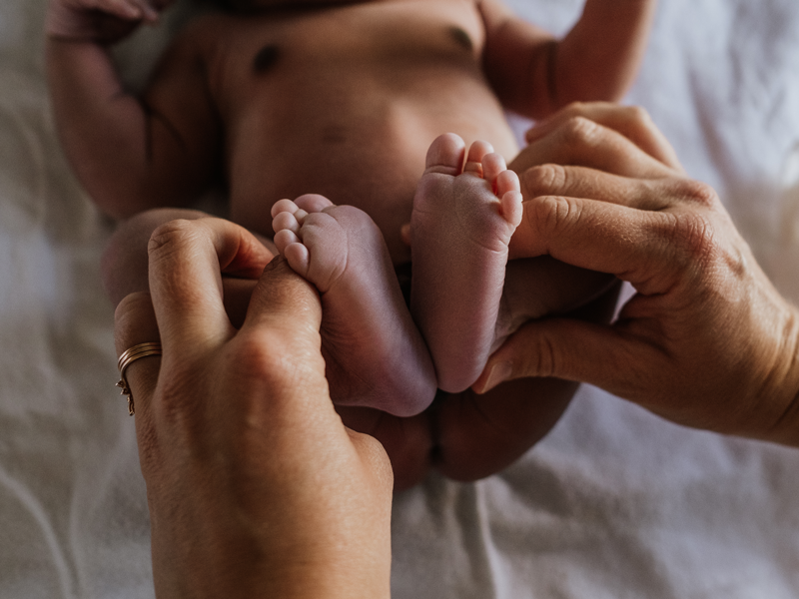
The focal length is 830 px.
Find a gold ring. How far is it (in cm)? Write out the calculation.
Location: (129, 361)
Edges: (128, 413), (143, 343)
Apparent size = sqrt((143 - 128)^2 + (413 - 343)^2) = 72 px
Real size ≈ 1.8 cm
Distance from the camera = focal length * real size / apparent size = 830 * 1.8 / 72 = 20.8 cm
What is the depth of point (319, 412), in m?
0.183
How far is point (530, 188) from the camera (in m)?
0.251
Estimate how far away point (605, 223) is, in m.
0.234
